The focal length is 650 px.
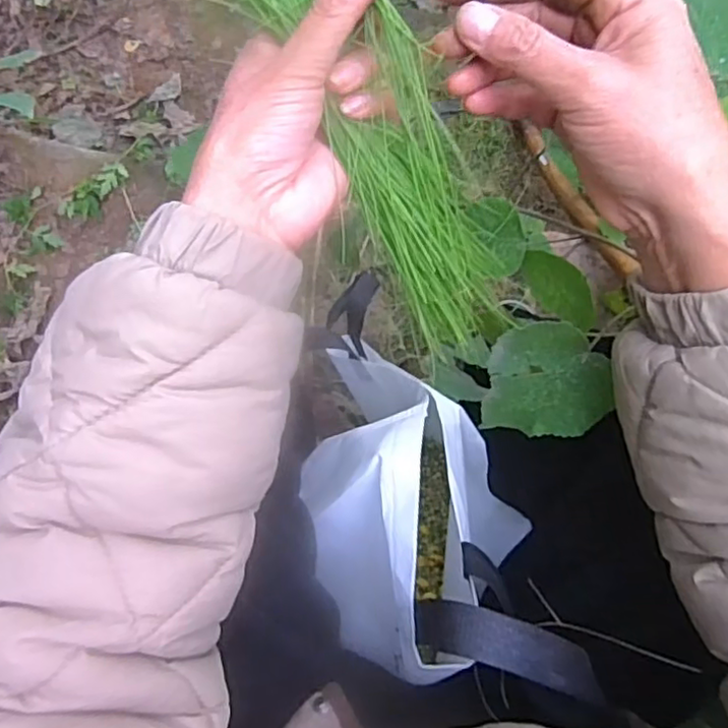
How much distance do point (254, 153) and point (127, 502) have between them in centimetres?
13.4

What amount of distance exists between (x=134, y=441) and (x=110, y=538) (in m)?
0.04

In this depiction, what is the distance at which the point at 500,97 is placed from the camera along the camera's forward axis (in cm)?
26.4

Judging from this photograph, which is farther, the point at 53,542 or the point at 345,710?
the point at 345,710

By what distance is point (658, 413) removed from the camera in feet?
0.90

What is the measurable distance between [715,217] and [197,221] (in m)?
0.18

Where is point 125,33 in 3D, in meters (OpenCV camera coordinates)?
(-0.372, -0.517, 0.944)

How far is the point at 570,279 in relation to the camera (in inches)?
15.20

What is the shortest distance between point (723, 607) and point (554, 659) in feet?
0.29

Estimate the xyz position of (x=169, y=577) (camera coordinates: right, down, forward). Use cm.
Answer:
(-7.2, 7.7, 24.7)

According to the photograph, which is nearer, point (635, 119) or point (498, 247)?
point (635, 119)

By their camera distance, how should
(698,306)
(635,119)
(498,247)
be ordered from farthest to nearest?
(498,247)
(698,306)
(635,119)

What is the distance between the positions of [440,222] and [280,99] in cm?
8.5

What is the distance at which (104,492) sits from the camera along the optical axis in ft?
0.75

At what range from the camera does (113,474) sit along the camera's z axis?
228mm

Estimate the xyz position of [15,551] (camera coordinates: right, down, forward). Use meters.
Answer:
(-0.125, 0.066, 0.238)

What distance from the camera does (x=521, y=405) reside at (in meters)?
0.35

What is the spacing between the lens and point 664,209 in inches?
9.20

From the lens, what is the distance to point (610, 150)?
0.23m

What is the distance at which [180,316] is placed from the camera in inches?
8.88

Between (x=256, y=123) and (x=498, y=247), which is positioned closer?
(x=256, y=123)

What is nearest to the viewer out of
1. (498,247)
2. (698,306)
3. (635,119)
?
(635,119)

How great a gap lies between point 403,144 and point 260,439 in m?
0.13
